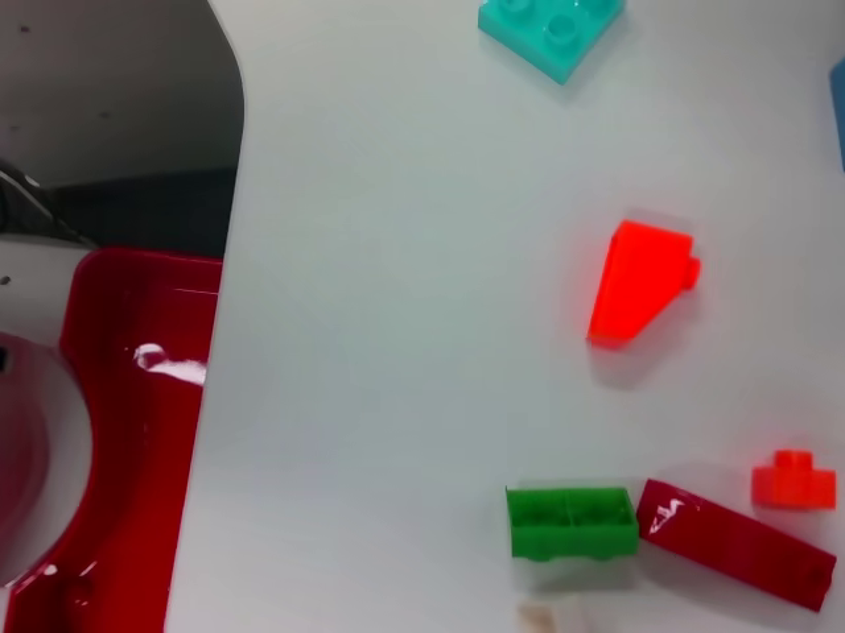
Does the orange-red block @ 638,281 have a width larger than 0.9 centimetres?
Yes.
Does the green block @ 573,521 have a width larger than 4.1 centimetres?
No.
Quick question, how long is the orange-red block @ 638,281? (in cm) A rough figure will do.
3
How far from the camera would you say the green block @ 573,521 is? (in cm) A rough figure will do.
20
Okay, and how long is the green block @ 573,521? (in cm) A rough figure will do.
3
